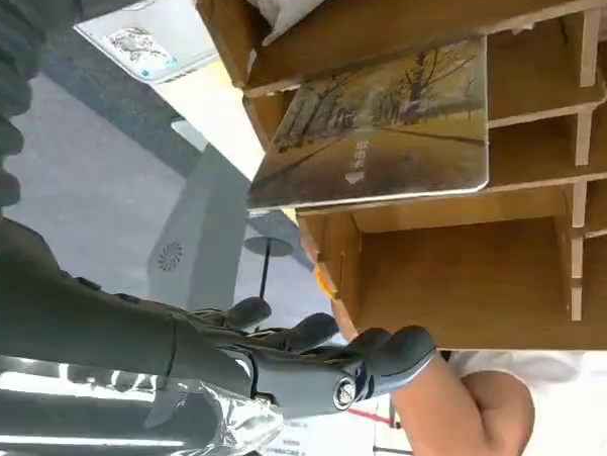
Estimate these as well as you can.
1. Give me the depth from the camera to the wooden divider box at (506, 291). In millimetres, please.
198 mm
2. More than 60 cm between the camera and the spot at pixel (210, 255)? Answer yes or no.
yes
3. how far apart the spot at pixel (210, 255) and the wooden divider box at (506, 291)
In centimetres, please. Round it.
118 cm
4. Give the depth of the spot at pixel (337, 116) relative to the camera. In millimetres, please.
115 mm
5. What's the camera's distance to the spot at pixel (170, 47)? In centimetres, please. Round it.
20 cm
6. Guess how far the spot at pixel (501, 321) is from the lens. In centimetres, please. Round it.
19 cm
